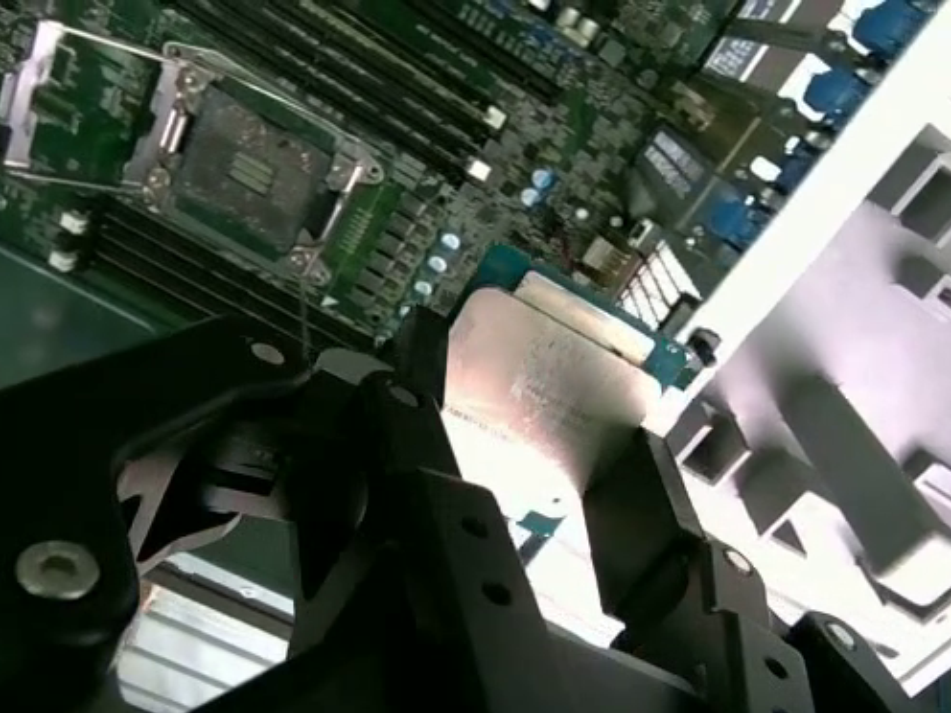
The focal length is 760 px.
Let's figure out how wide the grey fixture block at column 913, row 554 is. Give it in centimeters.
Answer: 3.0 cm
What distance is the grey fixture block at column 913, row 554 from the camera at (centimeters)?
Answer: 28.3 cm
